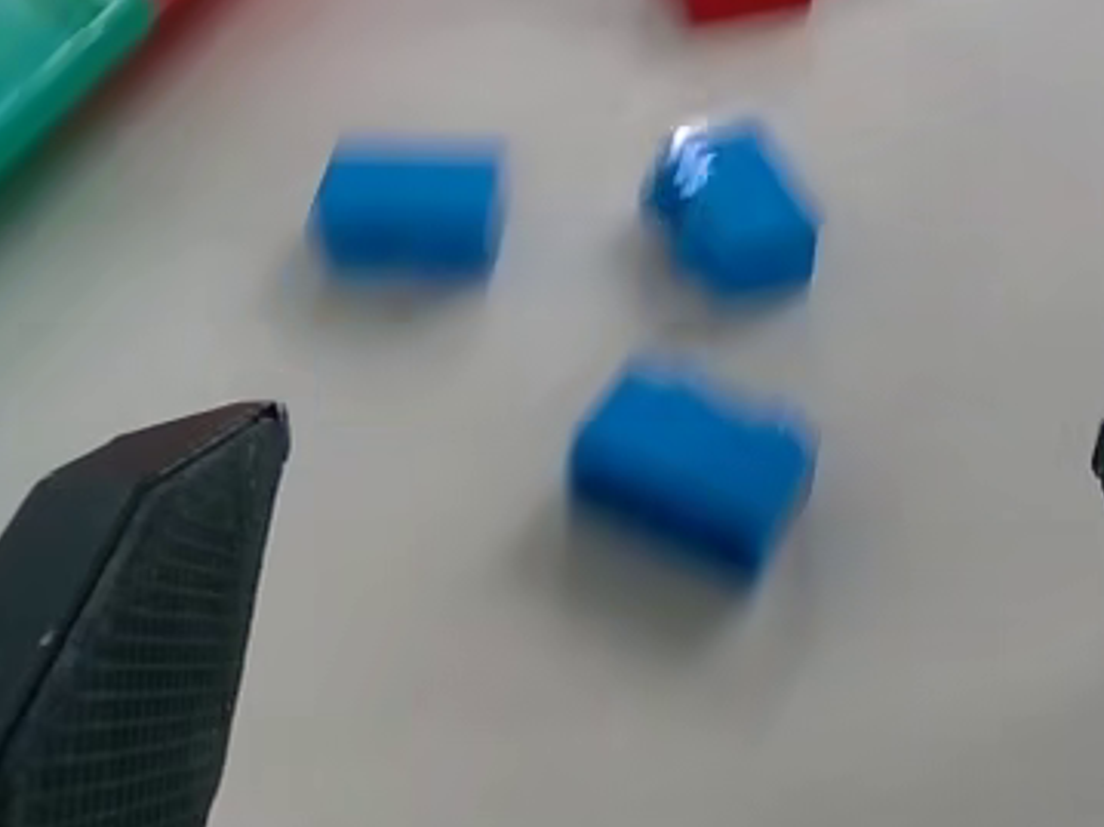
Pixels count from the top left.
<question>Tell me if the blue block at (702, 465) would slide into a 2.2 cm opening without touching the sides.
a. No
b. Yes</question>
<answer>a.</answer>
